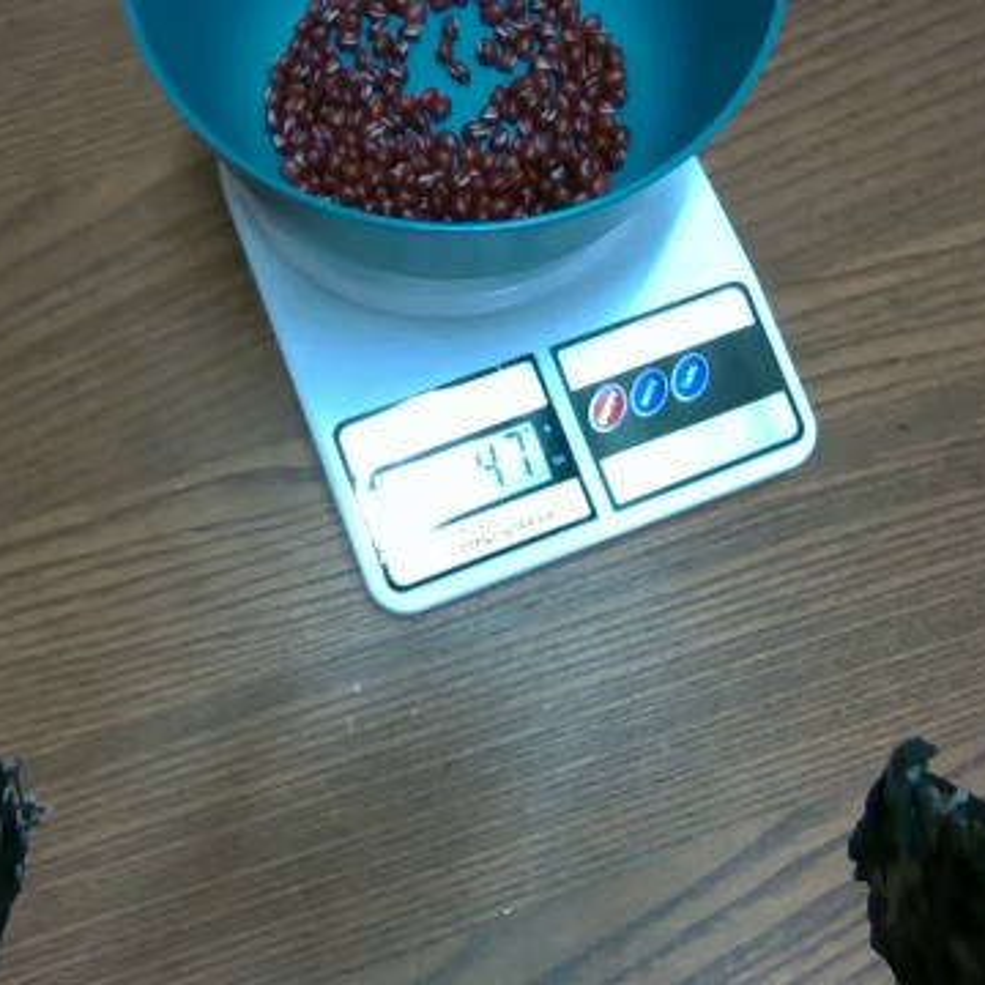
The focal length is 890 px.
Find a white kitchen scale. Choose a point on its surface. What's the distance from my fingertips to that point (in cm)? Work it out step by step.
Where the fingertips would meet: at (446, 809), depth ≈ 9.5 cm
White kitchen scale: at (556, 400), depth ≈ 28.0 cm
Forward = object depth − fingertip depth = 28.0 − 9.5 = 18.5 cm
Right of the fingertips ≈ 3.3 cm
Down from the fingertips ≈ -6.3 cm
Distance = √(forward² + right² + down²) = √(18.5² + 3.3² + (-6.3)²) = 19.8 cm
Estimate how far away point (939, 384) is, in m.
0.304
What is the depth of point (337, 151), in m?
0.265
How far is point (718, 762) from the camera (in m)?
0.275
